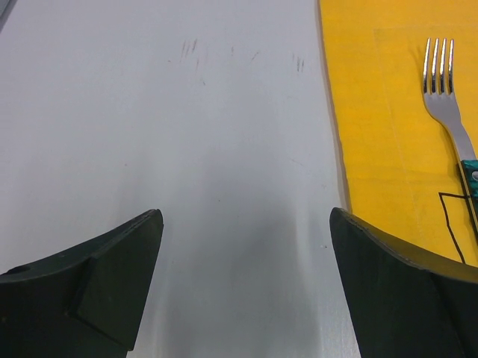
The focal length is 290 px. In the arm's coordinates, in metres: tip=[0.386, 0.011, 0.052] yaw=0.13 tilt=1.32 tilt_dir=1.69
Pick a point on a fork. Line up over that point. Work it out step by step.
Fork: pixel (438, 89)
Spot straight below the gripper: (244, 235)
Offset right in the image ≈ 0.150 m
Offset up in the image ≈ 0.113 m
Image right, in the arm's axes = (cos(yaw), sin(yaw)) = (cos(0.13), sin(0.13)) = (0.992, 0.130)
Image up, in the arm's axes = (-sin(yaw), cos(yaw)) = (-0.130, 0.992)
Move = offset right · image right + offset up · image up = 0.150 · (0.992, 0.130) + 0.113 · (-0.130, 0.992) = (0.134, 0.132) m
Target = tip + move = (0.386, 0.011) + (0.134, 0.132) = (0.520, 0.143) m
Distance to move = √(0.134² + 0.132²) = 0.188 m
Already lined up (within 0.02 m)? 0.188 ≥ 0.02, so no
